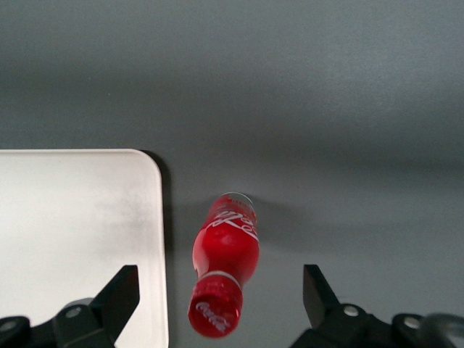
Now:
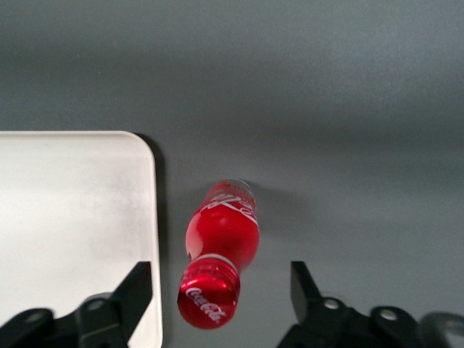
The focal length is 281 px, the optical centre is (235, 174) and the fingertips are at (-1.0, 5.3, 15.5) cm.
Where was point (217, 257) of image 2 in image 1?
[222, 274]
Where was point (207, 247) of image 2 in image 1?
[213, 265]
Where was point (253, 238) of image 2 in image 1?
[254, 254]
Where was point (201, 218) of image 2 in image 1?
[206, 236]
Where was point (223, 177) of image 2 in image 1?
[225, 191]
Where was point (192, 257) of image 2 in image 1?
[199, 273]
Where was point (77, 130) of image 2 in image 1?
[88, 148]
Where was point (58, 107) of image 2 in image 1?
[70, 126]
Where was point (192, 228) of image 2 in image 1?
[198, 245]
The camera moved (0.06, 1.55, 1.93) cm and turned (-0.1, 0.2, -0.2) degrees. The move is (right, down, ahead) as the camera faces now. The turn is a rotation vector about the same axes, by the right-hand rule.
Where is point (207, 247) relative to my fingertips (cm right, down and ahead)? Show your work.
Match in image 1: (213, 265)
Lens distortion: small, but the shift is too small to rely on once the turn is undone
Depth by eye ≈ 14.2 cm
Right of the camera = (x - centre x) * depth / focal length = (207 - 235) * 14.2 / 281 = -1.4 cm
Down from the camera = (y - centre y) * depth / focal length = (247 - 174) * 14.2 / 281 = 3.7 cm
Offset = (right, down, depth) - fingertips = (-1.4, 3.7, 14.2) - (-1.0, 5.3, 15.5) = (-0.4, -1.6, -1.3) cm
Between the fingers? maybe
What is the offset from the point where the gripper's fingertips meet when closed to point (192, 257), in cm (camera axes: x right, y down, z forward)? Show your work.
Match in image 1: (199, 273)
Lens distortion: small, but the shift is too small to rely on once the turn is undone
Depth by eye ≈ 15.1 cm
Right of the camera = (x - centre x) * depth / focal length = (192 - 235) * 15.1 / 281 = -2.3 cm
Down from the camera = (y - centre y) * depth / focal length = (257 - 174) * 15.1 / 281 = 4.5 cm
Offset = (right, down, depth) - fingertips = (-2.3, 4.5, 15.1) - (-1.0, 5.3, 15.5) = (-1.3, -0.8, -0.4) cm
Between the fingers? yes
